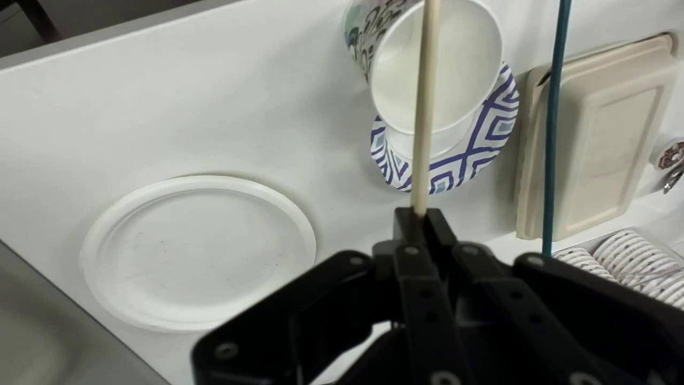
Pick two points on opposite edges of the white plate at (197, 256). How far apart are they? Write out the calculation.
Real size ≈ 22.0 cm
Opposite edges: (101, 305), (280, 193)
Apparent size = √((280 − 101)² + (305 − 193)²) = 211 px
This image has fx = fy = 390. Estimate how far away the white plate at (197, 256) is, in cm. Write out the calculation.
Distance = focal length × real size ÷ apparent size = 390 × 22.0 ÷ 211 = 40.7 cm
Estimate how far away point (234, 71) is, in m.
0.316
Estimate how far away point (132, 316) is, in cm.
42.3
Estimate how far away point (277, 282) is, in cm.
46.7
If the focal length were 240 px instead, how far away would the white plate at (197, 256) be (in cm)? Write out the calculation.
Distance = focal length × real size ÷ apparent size = 240 × 22.0 ÷ 211 = 25.0 cm
